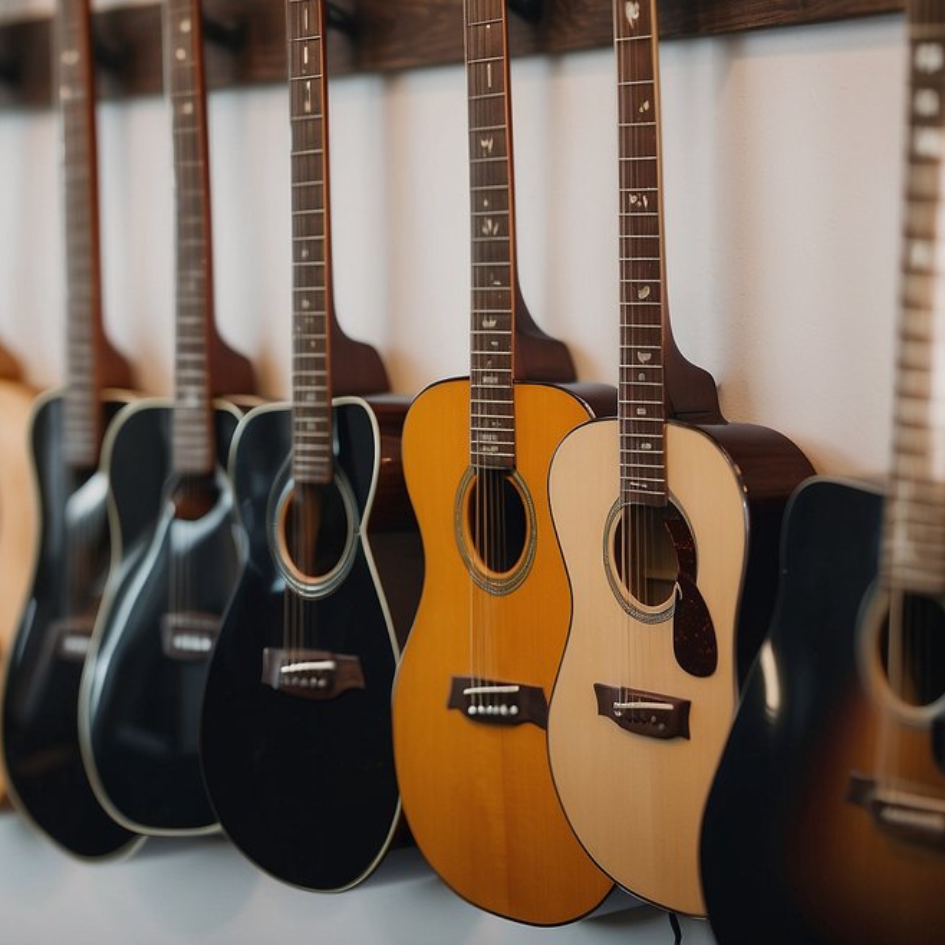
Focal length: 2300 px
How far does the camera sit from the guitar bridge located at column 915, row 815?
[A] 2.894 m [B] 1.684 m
B
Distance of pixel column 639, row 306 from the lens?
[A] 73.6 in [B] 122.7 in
A
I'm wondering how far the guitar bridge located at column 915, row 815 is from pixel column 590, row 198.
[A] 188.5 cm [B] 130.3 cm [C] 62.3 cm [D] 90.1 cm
C
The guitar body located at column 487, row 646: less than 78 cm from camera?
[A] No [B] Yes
A
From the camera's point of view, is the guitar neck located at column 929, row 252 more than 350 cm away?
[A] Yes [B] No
B
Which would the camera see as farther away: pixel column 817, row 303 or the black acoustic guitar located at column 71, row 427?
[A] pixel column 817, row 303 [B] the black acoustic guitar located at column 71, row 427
B
